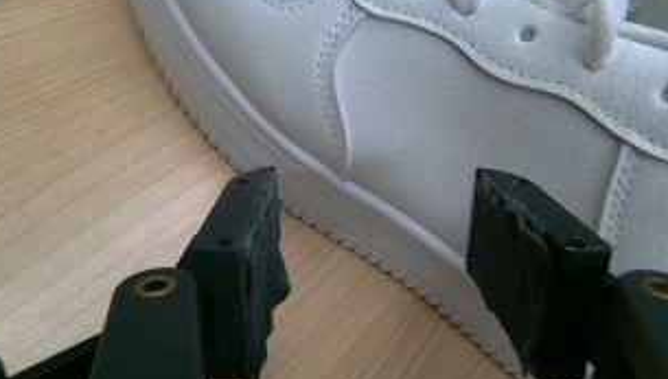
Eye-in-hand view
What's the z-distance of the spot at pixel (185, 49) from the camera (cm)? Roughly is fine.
15 centimetres.

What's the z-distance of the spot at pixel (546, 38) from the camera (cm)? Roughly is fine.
11 centimetres.

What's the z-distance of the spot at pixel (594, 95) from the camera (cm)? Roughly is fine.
10 centimetres.

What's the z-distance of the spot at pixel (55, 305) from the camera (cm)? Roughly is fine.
13 centimetres.

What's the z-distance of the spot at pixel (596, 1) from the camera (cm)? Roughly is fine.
10 centimetres.

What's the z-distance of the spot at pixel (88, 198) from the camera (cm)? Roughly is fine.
14 centimetres.

